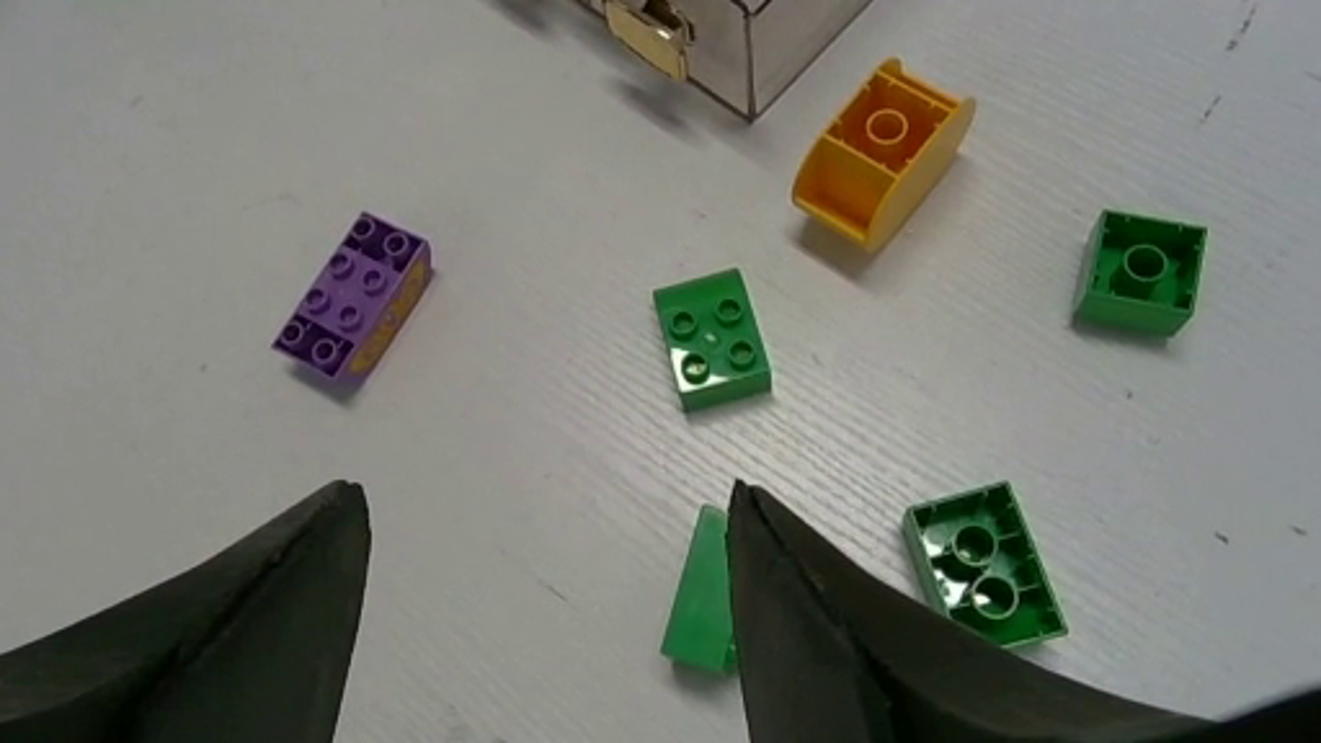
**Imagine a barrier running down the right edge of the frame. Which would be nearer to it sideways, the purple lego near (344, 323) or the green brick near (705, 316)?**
The green brick

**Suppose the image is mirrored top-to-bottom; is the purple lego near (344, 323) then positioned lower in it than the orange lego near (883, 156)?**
No

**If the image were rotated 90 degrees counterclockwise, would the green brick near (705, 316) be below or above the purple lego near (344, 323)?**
Above

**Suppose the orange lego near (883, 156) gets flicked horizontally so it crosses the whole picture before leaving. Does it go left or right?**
Left

